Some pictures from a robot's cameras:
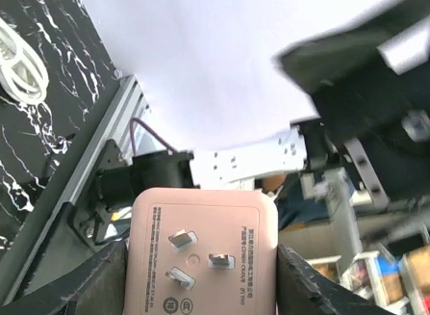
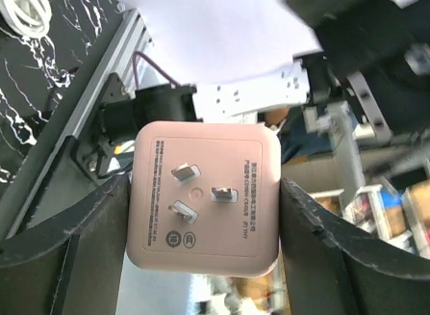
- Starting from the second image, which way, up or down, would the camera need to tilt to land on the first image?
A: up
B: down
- A
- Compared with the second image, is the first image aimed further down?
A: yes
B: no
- B
